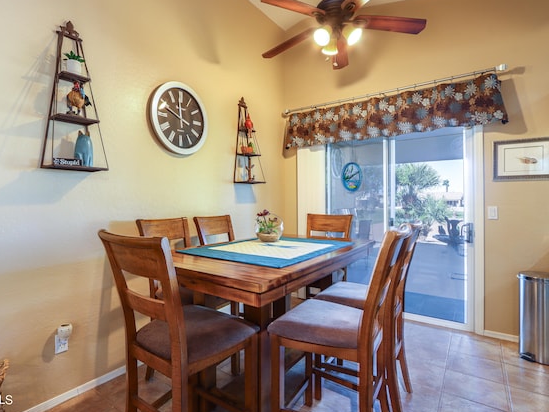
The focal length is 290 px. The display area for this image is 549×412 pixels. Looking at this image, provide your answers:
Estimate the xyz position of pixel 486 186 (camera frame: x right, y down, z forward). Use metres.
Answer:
(1.88, -0.18, 2.71)

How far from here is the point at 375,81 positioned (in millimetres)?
3222

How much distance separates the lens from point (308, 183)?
3668 mm

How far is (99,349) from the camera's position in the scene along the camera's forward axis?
1.91 metres

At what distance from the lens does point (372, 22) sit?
2.14 metres

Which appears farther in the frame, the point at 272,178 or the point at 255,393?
the point at 272,178

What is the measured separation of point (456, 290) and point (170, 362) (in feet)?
9.37

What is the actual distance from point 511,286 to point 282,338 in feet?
7.81

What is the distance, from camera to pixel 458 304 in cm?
298

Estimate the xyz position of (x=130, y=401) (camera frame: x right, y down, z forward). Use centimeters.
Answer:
(-67, 90, 133)

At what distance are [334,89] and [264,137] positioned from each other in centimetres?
99

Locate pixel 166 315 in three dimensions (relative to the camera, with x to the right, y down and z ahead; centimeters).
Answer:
(-41, 41, 109)

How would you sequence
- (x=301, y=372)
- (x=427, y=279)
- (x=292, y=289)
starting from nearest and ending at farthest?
(x=292, y=289) < (x=301, y=372) < (x=427, y=279)

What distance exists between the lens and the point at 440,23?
2.89 meters

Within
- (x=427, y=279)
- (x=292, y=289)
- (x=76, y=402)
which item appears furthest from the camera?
(x=427, y=279)

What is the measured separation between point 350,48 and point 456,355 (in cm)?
315

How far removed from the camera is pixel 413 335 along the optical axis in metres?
2.74

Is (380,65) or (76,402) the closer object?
(76,402)

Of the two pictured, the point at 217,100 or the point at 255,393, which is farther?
the point at 217,100

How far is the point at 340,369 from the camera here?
5.92ft

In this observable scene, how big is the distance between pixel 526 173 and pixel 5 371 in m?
3.78

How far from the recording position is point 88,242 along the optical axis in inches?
73.4

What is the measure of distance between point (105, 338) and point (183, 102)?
192 cm
